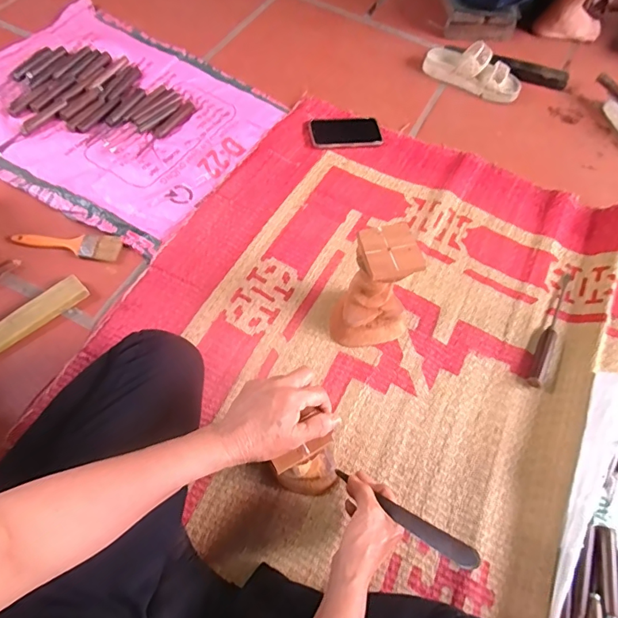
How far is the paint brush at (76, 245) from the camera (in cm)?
76.7
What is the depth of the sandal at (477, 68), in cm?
103.6
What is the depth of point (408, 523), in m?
0.51
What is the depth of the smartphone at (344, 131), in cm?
94.6
